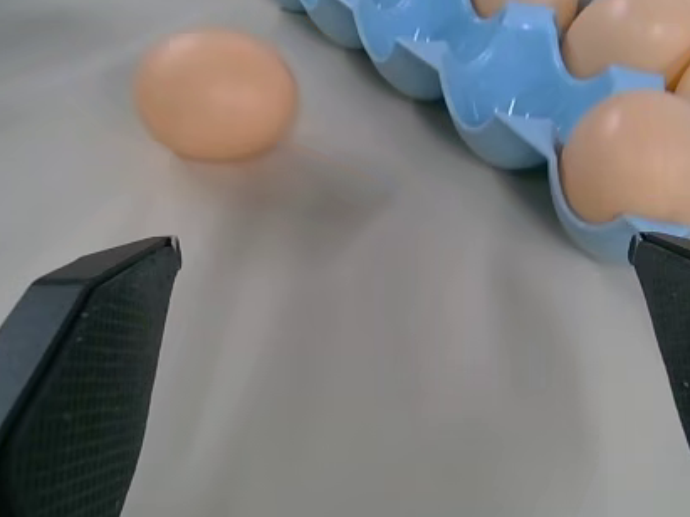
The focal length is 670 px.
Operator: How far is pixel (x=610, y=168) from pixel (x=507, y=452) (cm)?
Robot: Approximately 7.9 centimetres.
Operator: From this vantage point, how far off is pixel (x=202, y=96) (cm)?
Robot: Approximately 19.3 centimetres.
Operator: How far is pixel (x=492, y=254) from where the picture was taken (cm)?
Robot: Approximately 20.0 centimetres.
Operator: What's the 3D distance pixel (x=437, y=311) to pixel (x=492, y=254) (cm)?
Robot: Approximately 3.1 centimetres.
